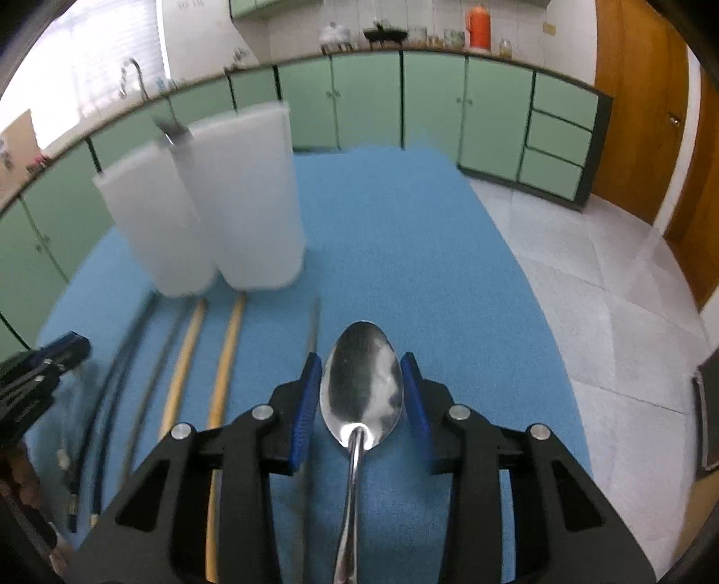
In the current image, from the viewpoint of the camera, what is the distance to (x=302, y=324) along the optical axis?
0.565 feet

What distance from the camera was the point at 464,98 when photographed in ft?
3.73

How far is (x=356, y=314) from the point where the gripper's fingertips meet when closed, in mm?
52

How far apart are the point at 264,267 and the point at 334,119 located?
71.39 inches

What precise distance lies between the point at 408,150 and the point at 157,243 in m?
0.37

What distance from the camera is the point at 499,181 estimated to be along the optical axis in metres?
1.39

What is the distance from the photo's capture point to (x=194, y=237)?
17.6 cm

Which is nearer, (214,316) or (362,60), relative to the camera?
(214,316)

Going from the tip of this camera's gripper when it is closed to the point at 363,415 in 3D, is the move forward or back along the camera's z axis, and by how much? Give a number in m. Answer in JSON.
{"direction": "back", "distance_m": 0.025}

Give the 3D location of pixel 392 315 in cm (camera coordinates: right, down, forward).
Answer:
(2.0, 1.3, 17.4)

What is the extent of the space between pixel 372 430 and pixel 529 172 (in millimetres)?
1661

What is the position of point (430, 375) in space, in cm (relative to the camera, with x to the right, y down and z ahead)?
(3.8, 4.5, 14.4)

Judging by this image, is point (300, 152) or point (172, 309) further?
point (300, 152)

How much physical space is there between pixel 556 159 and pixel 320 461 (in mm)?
1680

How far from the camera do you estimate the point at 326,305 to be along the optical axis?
182 millimetres

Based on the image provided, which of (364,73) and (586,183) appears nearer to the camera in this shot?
(586,183)

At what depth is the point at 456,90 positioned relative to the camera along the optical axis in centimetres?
112.3

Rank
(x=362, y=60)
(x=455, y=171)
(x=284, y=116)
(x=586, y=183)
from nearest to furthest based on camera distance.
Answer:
(x=284, y=116) < (x=455, y=171) < (x=586, y=183) < (x=362, y=60)

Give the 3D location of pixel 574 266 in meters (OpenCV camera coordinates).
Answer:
(0.913, -0.119, 0.921)

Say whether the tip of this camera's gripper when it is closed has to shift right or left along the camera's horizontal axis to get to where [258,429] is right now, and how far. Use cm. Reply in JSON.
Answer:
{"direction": "left", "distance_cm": 3.0}

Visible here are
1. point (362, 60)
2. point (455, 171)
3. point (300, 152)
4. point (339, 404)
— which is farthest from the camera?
point (300, 152)

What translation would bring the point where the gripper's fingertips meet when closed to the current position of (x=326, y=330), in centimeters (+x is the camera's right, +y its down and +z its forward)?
(-2.2, -1.4, 3.9)

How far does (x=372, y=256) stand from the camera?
214 millimetres

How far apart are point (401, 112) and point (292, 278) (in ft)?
5.25

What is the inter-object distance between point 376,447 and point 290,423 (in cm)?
6.4

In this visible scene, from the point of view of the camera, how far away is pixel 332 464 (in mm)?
114

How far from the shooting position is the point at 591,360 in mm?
632
